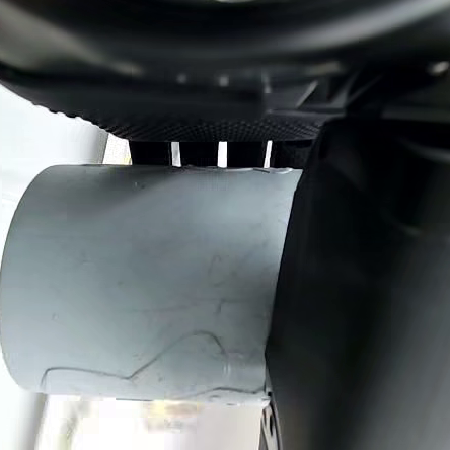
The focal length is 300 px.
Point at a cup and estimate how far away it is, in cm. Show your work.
Location: (137, 279)
Edge pixels: (144, 400), (150, 169)
Size in pixels = sqrt((150 - 144)^2 + (400 - 169)^2) = 231 px
Physical size: about 6.0 cm
Distance = focal length * physical size / size in pixels = 300 * 6.0 / 231 = 7.8 cm
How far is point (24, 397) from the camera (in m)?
0.858
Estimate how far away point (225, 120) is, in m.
0.061
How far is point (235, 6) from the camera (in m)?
0.040
